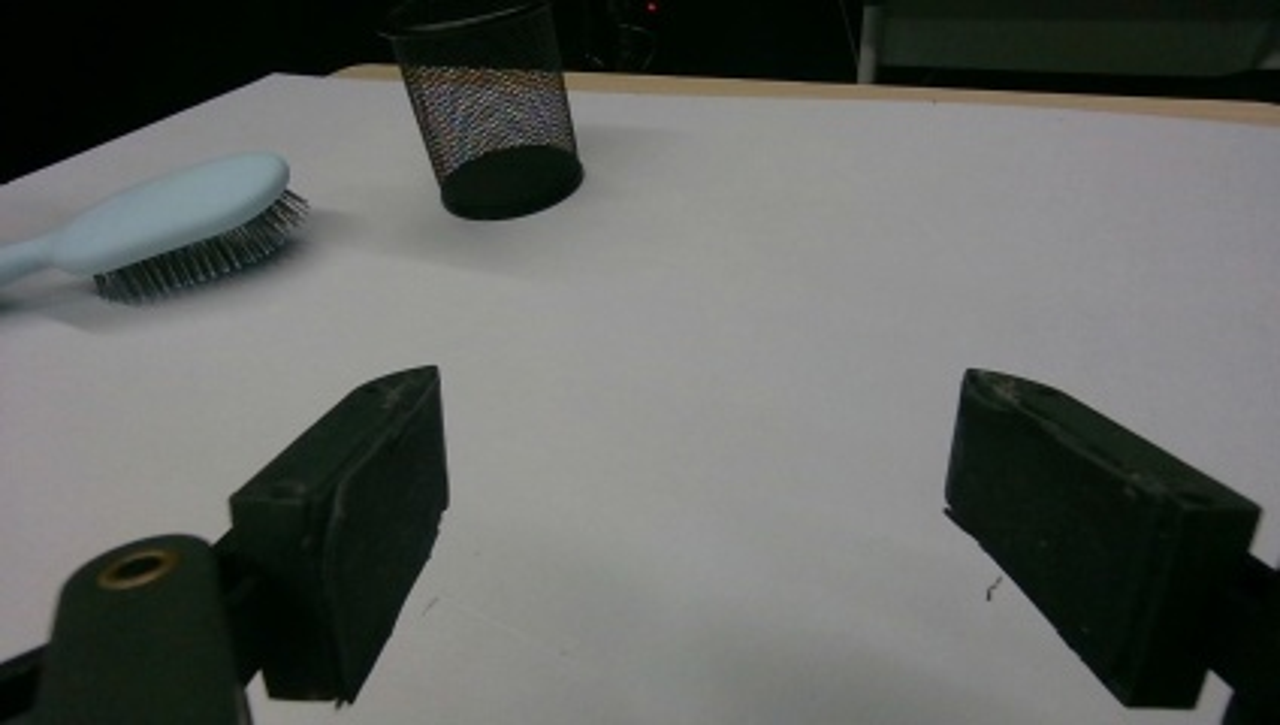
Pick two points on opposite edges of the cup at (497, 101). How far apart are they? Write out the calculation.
True size ≈ 7.4 cm
Edges: (417, 118), (562, 89)
Size in the image = √((562 − 417)² + (118 − 89)²) = 148 px
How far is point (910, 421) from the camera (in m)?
0.21
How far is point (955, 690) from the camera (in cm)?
15.1
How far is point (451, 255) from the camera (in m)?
0.33
